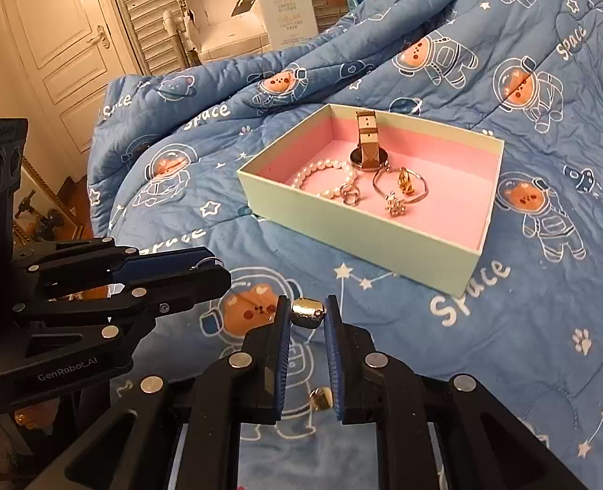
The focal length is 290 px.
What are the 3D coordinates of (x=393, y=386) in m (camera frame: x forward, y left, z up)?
(0.069, -0.024, -0.038)

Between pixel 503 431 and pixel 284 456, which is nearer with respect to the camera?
pixel 503 431

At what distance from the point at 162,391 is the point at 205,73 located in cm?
41.8

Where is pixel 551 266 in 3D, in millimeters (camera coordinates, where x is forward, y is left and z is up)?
(167, -198, -21)

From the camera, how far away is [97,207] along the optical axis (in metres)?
0.376

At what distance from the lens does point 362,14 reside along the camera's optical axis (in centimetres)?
38.2

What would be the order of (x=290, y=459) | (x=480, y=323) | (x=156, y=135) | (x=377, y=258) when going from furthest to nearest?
(x=156, y=135) > (x=377, y=258) > (x=480, y=323) > (x=290, y=459)

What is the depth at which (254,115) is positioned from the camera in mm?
386

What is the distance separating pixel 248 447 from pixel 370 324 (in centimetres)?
10.9

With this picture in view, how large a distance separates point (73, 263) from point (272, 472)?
0.158 meters

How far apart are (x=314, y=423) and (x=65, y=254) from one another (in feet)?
0.577

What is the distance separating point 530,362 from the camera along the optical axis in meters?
0.133

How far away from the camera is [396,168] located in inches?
10.89

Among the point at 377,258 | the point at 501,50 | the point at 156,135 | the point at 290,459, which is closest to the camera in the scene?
the point at 290,459

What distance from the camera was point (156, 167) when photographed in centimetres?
34.1

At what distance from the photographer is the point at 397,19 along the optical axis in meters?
0.298

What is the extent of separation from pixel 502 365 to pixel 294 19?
0.694 metres

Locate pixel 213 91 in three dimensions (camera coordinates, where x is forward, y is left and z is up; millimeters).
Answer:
(365, 130, 221)

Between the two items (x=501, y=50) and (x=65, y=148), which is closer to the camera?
(x=501, y=50)

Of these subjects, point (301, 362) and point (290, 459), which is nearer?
point (290, 459)

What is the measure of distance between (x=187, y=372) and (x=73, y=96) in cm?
234.3

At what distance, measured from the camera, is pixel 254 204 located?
0.851ft

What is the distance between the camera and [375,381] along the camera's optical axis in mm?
75
